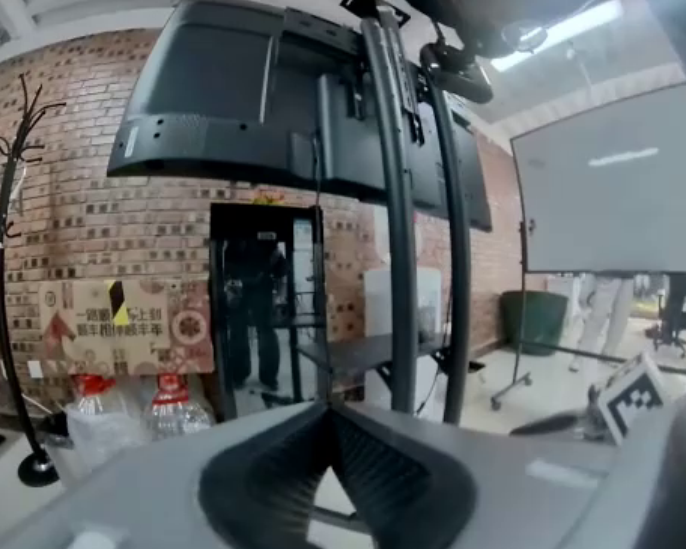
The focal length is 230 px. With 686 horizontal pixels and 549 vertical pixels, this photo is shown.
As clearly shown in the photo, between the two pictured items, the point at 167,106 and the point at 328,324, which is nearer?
the point at 167,106

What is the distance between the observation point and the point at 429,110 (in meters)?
0.618

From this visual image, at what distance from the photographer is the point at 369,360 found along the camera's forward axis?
1.378 ft

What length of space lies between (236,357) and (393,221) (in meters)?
0.567

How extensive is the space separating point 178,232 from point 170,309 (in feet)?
1.611

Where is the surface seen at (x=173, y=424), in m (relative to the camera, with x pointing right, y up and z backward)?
(-0.475, -0.428, -0.461)

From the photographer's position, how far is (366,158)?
459 mm

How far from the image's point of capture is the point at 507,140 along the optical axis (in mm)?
2639

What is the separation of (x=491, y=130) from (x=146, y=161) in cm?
341.9

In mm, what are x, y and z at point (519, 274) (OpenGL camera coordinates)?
(2208, 32, -2512)

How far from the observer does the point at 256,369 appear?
2.071ft

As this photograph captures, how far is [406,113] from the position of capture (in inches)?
19.69

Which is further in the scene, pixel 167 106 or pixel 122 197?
pixel 122 197

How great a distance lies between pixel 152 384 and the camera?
0.497 meters

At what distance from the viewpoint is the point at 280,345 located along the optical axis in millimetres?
674

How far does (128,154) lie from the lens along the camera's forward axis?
25.4 centimetres

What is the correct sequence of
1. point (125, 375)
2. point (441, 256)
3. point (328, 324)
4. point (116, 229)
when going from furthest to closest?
point (441, 256), point (328, 324), point (116, 229), point (125, 375)

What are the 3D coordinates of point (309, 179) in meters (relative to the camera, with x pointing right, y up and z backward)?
(-0.062, 0.184, -0.420)

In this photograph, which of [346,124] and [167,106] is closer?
[167,106]

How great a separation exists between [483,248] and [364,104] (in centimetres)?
198.3

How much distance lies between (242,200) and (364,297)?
0.834 metres

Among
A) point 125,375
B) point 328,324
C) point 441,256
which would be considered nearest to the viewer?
point 125,375

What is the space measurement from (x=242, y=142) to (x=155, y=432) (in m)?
0.764
